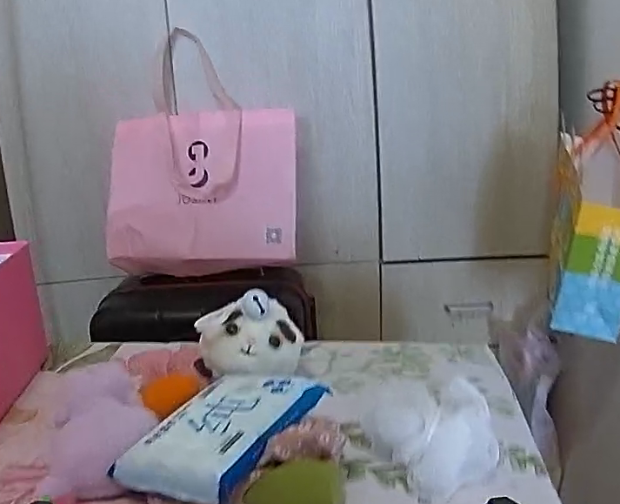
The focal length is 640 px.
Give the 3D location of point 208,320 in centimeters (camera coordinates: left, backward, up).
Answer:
(7.3, -46.2, -4.9)

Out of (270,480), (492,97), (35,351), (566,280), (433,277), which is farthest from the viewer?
(433,277)

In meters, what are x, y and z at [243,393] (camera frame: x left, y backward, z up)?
(0.041, -0.392, -0.087)

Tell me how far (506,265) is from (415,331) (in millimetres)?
223

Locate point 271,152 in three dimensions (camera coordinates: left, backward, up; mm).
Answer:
(60, -1038, 161)

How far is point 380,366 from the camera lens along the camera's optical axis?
51.8 centimetres

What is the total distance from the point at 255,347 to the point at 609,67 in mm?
793

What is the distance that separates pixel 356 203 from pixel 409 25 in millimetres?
337

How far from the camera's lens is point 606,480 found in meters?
0.89

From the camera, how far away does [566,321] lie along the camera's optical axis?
32.68 inches

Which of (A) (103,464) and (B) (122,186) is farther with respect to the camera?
(B) (122,186)

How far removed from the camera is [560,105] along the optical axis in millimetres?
1150

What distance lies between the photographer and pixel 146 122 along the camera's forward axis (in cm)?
106.8

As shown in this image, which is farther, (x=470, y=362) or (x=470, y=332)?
(x=470, y=332)

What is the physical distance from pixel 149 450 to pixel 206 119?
31.15 inches

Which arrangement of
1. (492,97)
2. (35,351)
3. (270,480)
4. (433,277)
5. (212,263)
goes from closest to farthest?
1. (270,480)
2. (35,351)
3. (212,263)
4. (492,97)
5. (433,277)

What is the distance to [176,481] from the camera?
1.047 feet

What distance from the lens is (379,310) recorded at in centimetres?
124.0

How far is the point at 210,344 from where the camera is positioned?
458mm

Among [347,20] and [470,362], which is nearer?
[470,362]

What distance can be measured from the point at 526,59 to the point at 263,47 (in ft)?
1.54

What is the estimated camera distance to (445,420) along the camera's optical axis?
368 millimetres

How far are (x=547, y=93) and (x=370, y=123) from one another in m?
0.34
